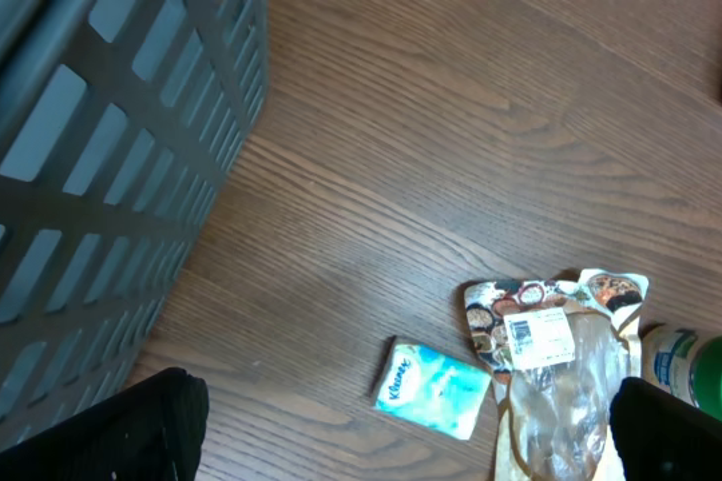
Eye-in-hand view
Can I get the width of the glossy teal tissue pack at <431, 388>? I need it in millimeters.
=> 51
